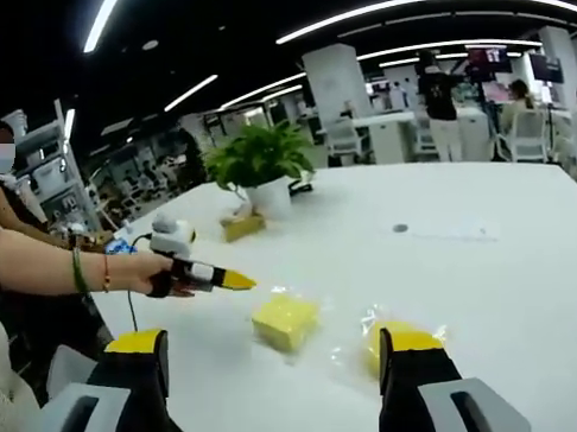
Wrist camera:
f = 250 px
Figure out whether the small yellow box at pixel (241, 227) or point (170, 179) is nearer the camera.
The small yellow box at pixel (241, 227).
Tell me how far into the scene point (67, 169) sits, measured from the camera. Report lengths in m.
About 1.576 meters.
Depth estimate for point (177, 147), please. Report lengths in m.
About 4.929 meters.
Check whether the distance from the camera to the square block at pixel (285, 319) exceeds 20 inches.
No.
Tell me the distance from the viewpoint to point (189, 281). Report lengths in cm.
About 37.1 centimeters.
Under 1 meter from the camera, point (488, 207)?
Yes.
